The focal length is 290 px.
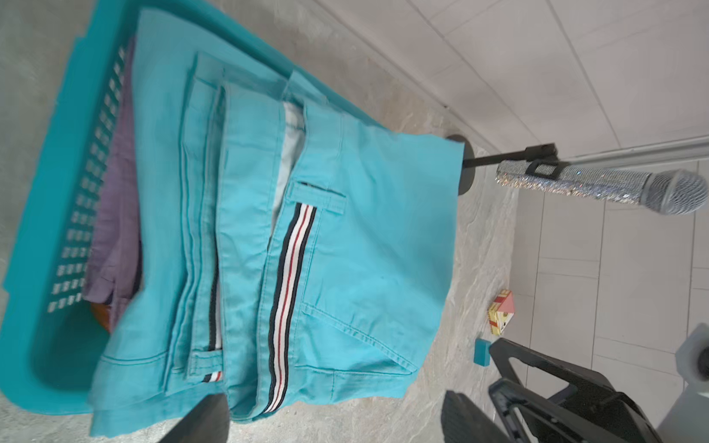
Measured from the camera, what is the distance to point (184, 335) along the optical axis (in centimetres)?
18.6

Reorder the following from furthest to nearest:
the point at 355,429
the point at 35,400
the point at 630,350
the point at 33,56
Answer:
1. the point at 630,350
2. the point at 355,429
3. the point at 33,56
4. the point at 35,400

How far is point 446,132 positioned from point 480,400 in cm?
58.2

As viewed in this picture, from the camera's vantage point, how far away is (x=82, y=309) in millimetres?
201

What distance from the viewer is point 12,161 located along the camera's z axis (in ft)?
0.68

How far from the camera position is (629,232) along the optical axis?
2.256 ft

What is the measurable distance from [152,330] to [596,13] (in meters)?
0.55

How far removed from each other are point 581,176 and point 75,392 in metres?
0.58

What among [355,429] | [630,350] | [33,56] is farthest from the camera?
[630,350]

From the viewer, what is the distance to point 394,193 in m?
0.27

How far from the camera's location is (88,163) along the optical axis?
0.17 metres

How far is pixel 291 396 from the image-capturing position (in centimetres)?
23.2

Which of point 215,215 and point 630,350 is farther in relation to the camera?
point 630,350

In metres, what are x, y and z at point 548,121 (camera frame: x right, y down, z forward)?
(0.382, -0.185, 0.589)

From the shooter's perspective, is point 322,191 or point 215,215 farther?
point 322,191

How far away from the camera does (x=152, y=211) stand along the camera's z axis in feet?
0.58

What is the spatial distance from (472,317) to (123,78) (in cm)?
68.8

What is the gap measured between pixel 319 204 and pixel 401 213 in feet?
0.29

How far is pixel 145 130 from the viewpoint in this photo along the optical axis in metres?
0.17

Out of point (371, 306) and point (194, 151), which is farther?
point (371, 306)

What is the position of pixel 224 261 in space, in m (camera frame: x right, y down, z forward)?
(-0.089, 0.025, 0.193)

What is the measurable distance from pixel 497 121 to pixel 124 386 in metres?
0.68

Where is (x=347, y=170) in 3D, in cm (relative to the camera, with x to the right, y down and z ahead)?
(-0.6, -3.8, 23.3)
